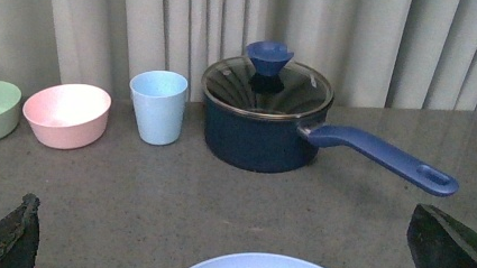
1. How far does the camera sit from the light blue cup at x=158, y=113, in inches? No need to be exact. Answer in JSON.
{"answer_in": 22}
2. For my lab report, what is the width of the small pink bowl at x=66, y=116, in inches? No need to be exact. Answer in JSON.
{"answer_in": 4}
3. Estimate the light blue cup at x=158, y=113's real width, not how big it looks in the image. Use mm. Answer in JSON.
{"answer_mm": 65}
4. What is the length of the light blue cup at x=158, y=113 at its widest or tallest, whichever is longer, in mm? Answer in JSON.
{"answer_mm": 104}
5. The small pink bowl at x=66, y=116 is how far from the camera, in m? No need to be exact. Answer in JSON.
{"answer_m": 0.65}
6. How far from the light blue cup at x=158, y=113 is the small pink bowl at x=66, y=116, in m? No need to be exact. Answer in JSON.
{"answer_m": 0.16}
